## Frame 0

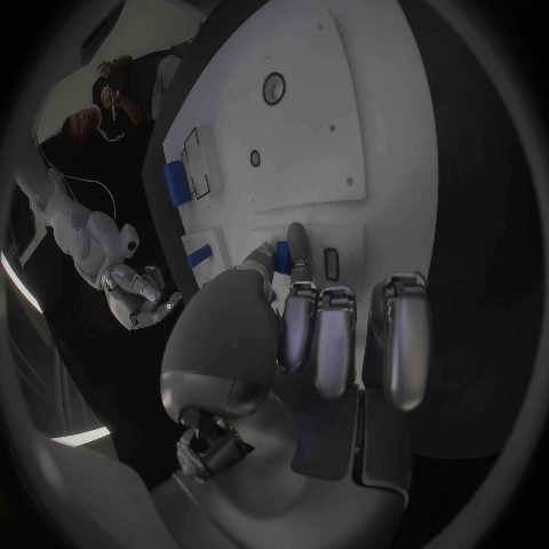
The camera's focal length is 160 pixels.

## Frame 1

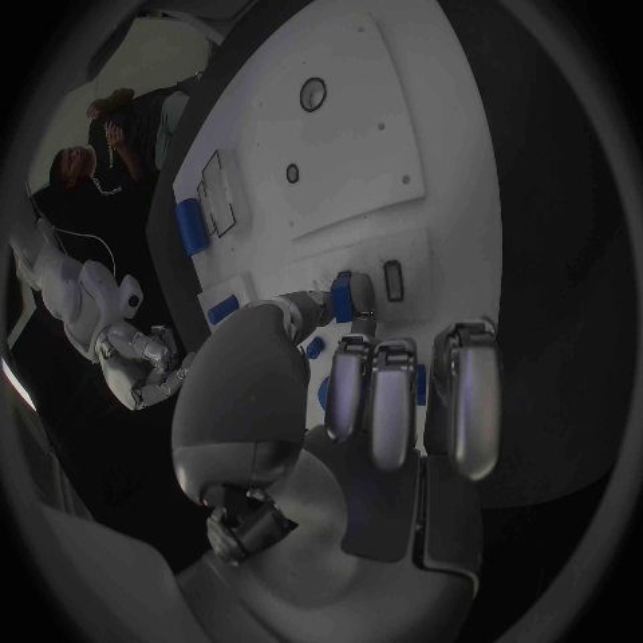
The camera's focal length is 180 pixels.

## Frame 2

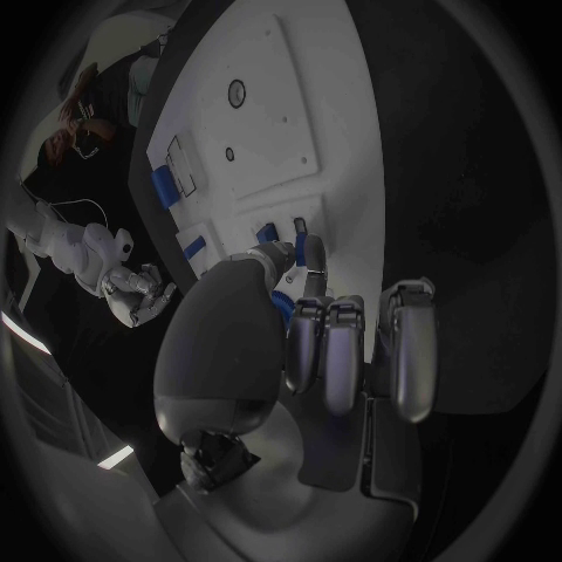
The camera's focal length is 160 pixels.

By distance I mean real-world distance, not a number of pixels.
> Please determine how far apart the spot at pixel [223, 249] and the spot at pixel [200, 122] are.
~6.2 inches
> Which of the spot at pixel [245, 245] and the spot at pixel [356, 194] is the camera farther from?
the spot at pixel [245, 245]
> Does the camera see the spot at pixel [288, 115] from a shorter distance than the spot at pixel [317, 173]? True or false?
true
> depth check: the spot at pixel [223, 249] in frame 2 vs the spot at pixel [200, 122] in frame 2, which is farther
the spot at pixel [223, 249] in frame 2
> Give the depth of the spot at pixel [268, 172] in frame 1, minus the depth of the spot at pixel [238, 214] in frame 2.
-2.0 inches
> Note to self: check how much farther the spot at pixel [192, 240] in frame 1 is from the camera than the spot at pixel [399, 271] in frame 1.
~3.0 inches
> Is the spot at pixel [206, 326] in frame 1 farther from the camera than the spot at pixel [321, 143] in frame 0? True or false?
true
